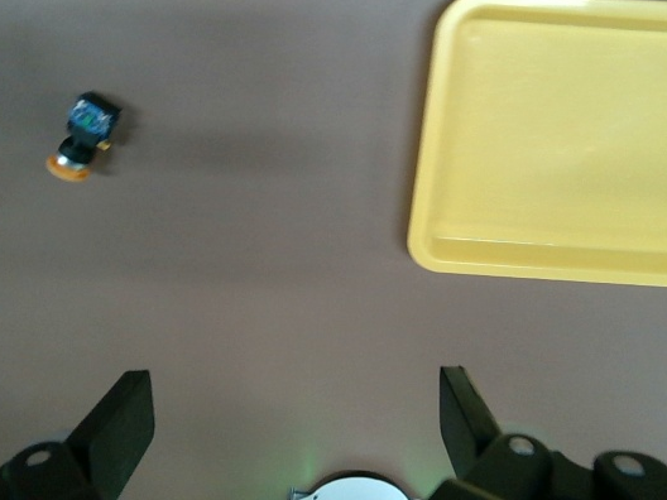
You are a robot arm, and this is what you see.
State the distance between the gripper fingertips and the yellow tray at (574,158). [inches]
15.8
